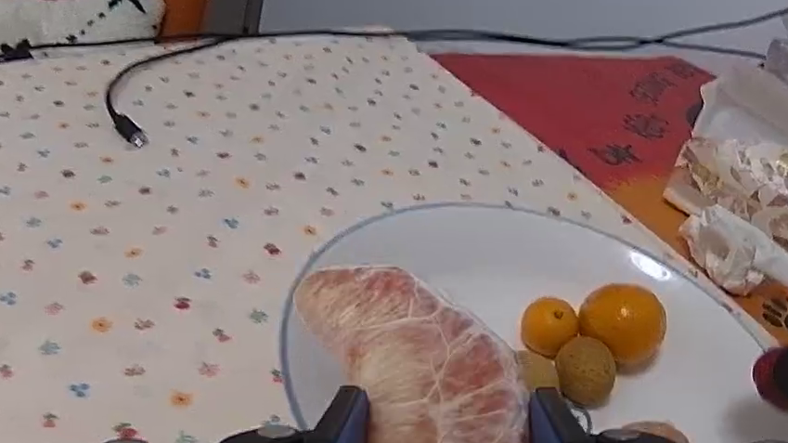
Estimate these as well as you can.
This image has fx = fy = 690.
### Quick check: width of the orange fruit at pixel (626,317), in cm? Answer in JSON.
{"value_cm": 3.7}

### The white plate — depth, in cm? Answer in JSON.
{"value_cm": 31.3}

